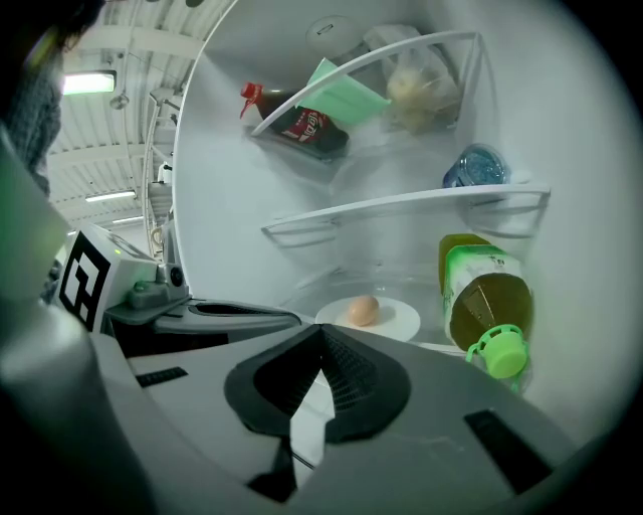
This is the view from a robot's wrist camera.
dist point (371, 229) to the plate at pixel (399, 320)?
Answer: 29.1 cm.
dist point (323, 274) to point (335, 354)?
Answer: 35.5 cm.
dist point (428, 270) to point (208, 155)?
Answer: 54.3 cm.
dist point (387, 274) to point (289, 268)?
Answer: 27.9 cm.
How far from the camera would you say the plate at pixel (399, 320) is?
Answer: 20.0 cm.
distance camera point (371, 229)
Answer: 43.4 cm.
